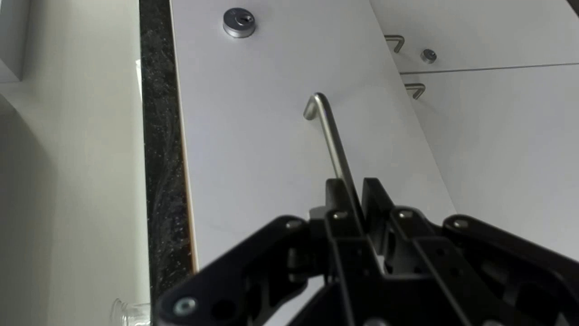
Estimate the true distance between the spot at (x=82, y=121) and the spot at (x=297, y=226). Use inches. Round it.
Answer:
Around 44 in.
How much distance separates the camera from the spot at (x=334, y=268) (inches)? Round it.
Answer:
Its depth is about 4 in.
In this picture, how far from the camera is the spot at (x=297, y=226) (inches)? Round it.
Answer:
Around 5 in.
